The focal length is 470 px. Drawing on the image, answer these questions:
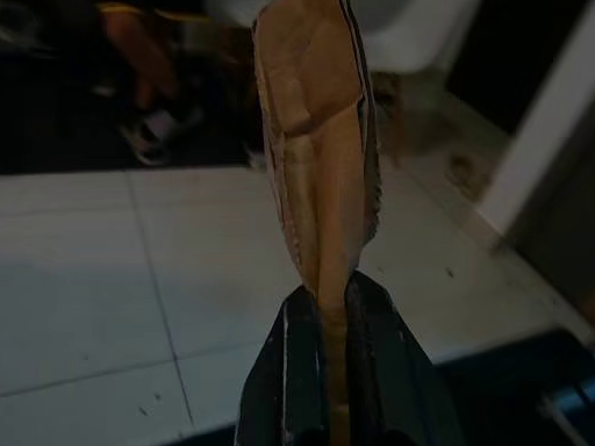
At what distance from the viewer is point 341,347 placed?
9.0 cm

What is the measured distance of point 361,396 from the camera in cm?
7.3

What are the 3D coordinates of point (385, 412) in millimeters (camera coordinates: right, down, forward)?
(13, 27, 68)

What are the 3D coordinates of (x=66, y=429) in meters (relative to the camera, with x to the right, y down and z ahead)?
(-0.417, 0.373, 0.850)

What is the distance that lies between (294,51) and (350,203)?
0.156 ft

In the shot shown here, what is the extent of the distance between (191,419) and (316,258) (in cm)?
89.6

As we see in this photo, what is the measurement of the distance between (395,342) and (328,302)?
0.02m

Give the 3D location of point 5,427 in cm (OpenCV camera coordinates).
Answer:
(-51.9, 36.5, 83.5)

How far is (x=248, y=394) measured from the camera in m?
0.08

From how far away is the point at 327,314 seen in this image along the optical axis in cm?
9.4

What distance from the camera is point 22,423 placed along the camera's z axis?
84.4 cm

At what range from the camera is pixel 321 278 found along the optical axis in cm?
9.9

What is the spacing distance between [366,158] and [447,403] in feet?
0.19

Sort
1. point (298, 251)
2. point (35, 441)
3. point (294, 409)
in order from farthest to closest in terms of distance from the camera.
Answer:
1. point (35, 441)
2. point (298, 251)
3. point (294, 409)

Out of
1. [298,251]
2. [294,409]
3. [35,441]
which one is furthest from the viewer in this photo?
[35,441]

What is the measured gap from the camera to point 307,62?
4.88 inches

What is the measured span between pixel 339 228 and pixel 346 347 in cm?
2.7

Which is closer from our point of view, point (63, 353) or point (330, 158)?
point (330, 158)

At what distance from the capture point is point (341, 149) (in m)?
0.11

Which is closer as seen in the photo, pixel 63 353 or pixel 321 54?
pixel 321 54

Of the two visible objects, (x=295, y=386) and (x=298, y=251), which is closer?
(x=295, y=386)

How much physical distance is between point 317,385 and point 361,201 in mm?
47

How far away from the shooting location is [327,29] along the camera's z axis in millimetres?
121
